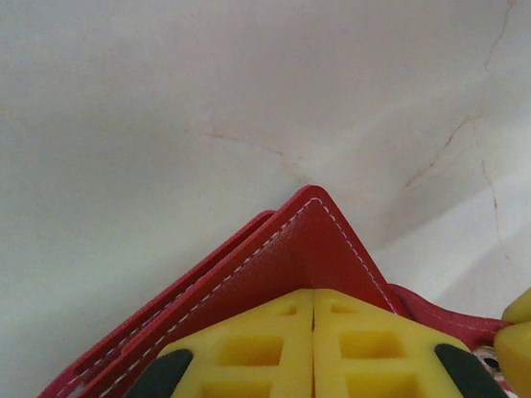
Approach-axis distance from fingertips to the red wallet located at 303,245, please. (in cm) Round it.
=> 1
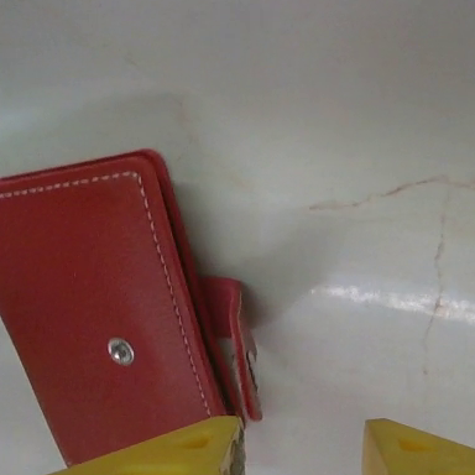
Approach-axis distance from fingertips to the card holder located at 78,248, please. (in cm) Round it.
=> 6
